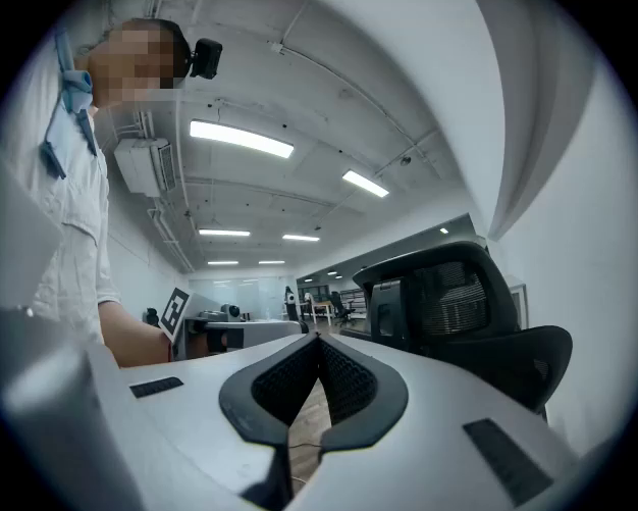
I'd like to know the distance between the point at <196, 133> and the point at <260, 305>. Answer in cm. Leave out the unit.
488
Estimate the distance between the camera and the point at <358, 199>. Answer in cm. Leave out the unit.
423
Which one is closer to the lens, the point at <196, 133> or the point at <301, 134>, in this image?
point at <196, 133>
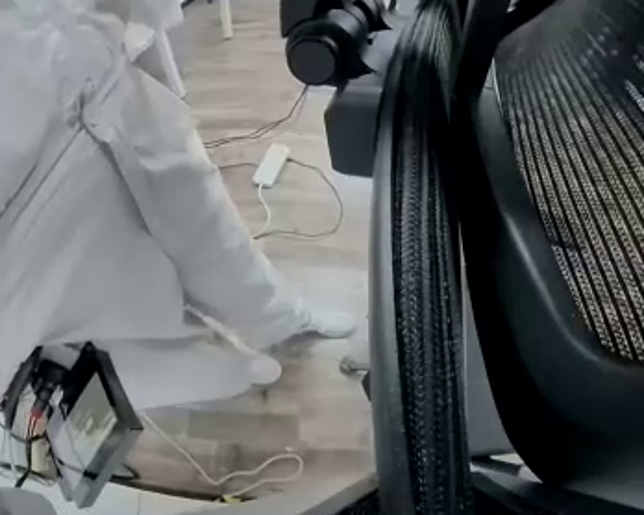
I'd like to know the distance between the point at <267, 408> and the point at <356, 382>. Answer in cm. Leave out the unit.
31
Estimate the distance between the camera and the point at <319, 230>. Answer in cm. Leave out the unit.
120
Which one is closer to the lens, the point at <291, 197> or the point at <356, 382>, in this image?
point at <356, 382>
